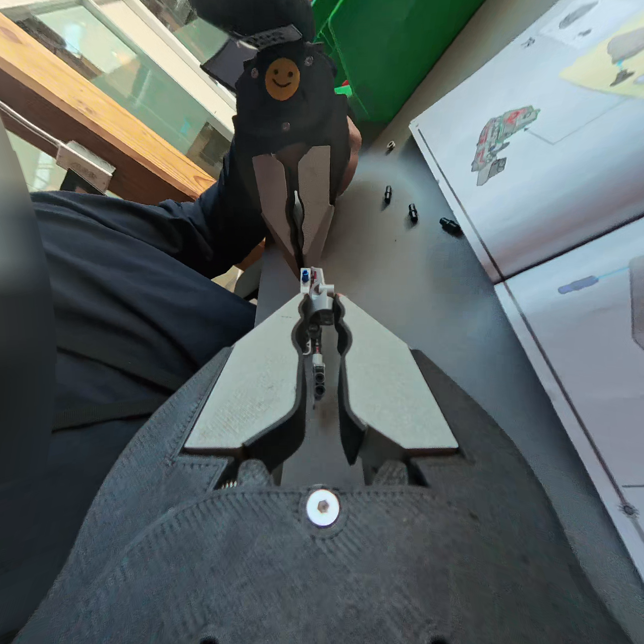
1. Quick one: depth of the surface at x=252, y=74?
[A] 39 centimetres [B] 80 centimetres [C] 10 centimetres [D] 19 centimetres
[D] 19 centimetres
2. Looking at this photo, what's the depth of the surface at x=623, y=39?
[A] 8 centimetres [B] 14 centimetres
[B] 14 centimetres
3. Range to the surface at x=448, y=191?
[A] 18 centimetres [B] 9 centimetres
[A] 18 centimetres
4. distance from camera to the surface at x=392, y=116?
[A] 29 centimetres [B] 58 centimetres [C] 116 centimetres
[A] 29 centimetres
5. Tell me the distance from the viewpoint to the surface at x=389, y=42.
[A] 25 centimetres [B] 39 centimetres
[A] 25 centimetres
